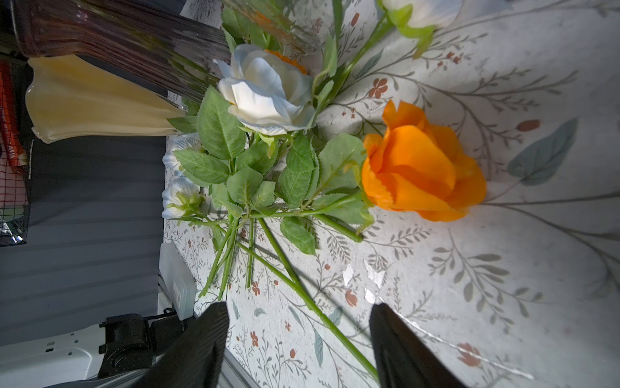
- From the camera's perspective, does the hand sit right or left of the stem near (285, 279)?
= right
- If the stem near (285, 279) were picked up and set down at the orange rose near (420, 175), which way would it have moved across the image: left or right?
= right
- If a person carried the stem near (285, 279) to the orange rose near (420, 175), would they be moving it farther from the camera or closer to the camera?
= closer
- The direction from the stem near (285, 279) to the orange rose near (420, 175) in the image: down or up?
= up
